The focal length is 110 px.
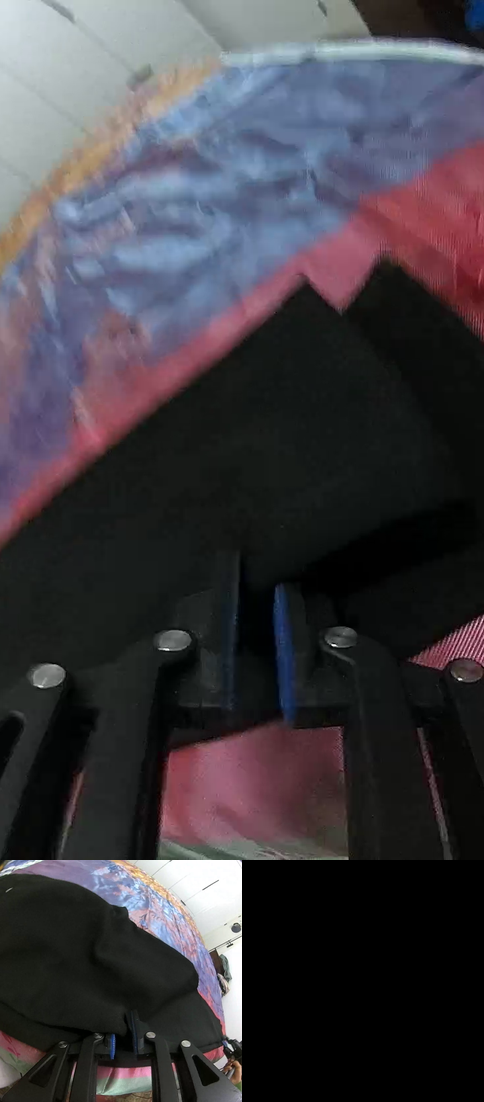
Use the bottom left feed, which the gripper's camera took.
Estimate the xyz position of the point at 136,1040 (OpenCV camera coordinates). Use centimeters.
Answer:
(1.1, 4.1, 7.1)

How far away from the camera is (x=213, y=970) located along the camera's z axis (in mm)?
692

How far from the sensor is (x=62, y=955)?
4.24 inches

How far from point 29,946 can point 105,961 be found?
0.088 metres

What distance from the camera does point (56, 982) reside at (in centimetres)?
9.6

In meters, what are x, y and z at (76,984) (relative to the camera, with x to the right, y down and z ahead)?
(-0.043, 0.003, 0.107)

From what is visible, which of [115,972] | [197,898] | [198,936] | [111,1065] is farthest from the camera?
[197,898]

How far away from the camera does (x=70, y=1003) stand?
9.3 centimetres

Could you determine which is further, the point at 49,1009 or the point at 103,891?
the point at 103,891

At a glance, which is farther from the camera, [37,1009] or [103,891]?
[103,891]

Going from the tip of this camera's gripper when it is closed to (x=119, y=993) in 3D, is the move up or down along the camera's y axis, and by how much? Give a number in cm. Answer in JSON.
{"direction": "up", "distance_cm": 2.4}

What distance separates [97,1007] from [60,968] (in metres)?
0.054

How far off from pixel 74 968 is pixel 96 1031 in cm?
6.6

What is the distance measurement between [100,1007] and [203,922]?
3.368 metres

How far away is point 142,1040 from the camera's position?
0.071m

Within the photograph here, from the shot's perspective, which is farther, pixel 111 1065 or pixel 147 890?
pixel 147 890

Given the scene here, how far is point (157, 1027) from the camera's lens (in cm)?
14.8

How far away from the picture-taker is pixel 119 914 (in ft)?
0.620

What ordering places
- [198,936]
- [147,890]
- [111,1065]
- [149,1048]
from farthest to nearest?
[198,936], [147,890], [111,1065], [149,1048]

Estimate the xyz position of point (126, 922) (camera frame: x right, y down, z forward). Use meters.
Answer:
(0.009, -0.104, 0.186)

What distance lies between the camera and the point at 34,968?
0.088 metres

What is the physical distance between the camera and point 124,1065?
0.101m

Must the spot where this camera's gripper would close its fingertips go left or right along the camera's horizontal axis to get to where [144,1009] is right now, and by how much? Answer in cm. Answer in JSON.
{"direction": "right", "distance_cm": 2.8}

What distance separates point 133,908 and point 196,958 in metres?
0.388

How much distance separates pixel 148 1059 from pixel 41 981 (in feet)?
0.355

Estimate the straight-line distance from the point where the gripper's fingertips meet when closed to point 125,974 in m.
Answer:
0.045

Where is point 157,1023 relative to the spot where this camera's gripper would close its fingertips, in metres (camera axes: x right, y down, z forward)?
(0.050, 0.023, 0.022)
